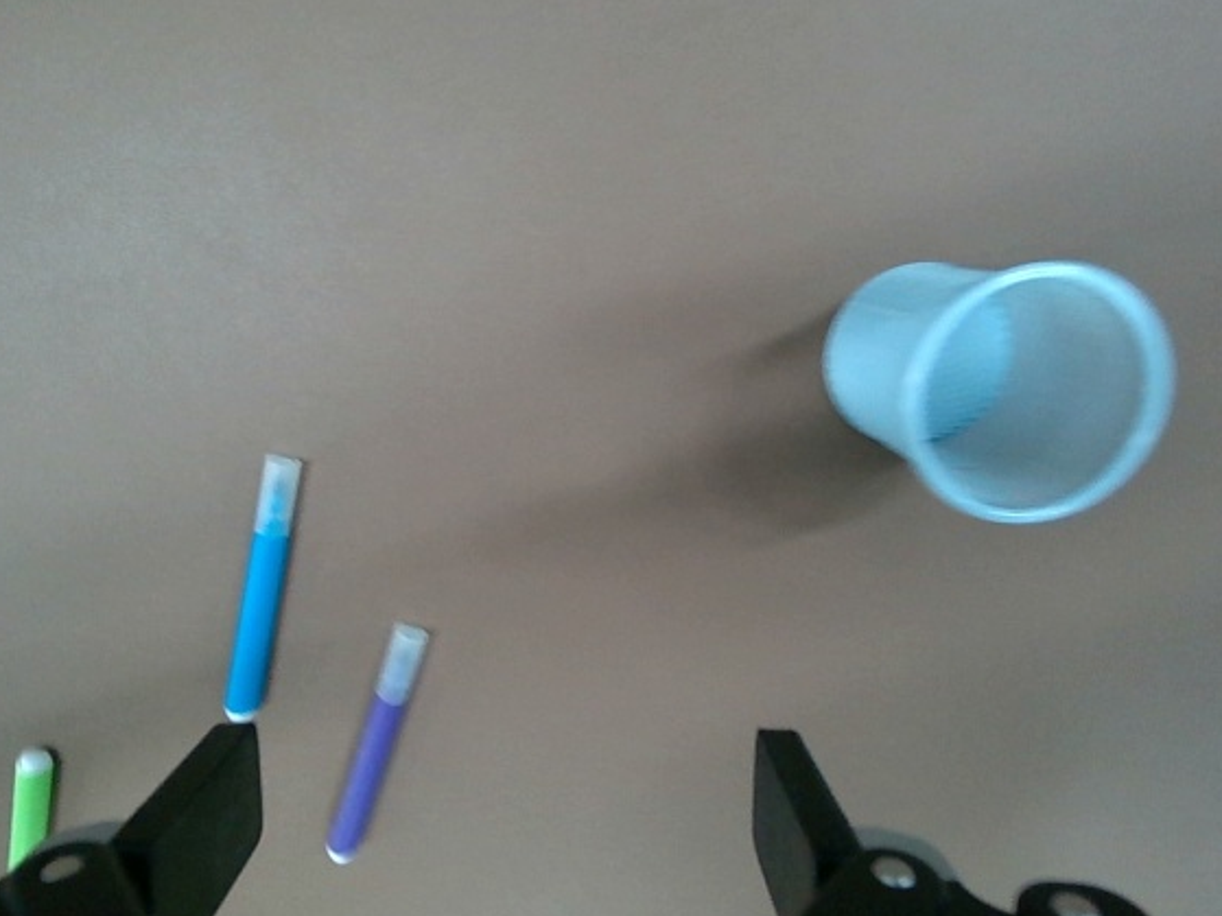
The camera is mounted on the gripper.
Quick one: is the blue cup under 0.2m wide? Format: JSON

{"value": true}

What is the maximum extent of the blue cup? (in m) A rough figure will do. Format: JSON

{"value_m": 0.12}

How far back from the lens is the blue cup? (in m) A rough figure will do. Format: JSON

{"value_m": 0.36}

